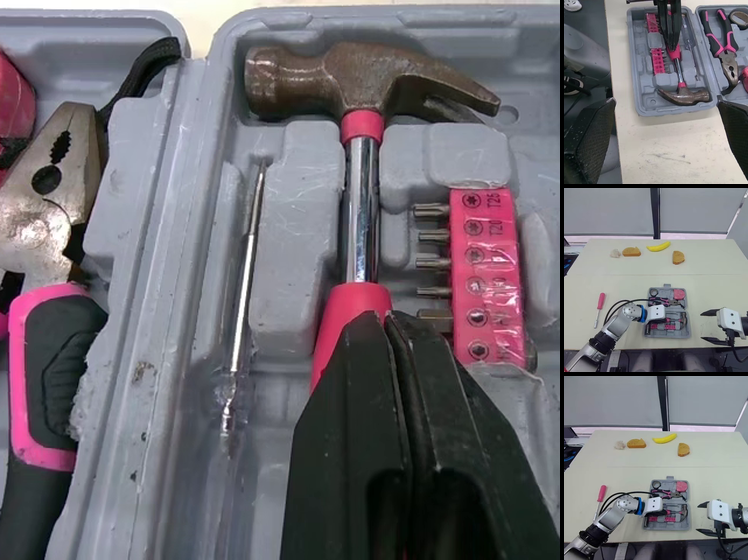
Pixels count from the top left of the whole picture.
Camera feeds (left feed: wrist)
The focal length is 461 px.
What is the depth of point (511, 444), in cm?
6.2
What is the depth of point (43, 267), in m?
0.12
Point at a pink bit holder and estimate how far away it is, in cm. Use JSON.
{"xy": [481, 281], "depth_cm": 10.9}
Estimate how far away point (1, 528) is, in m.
0.10
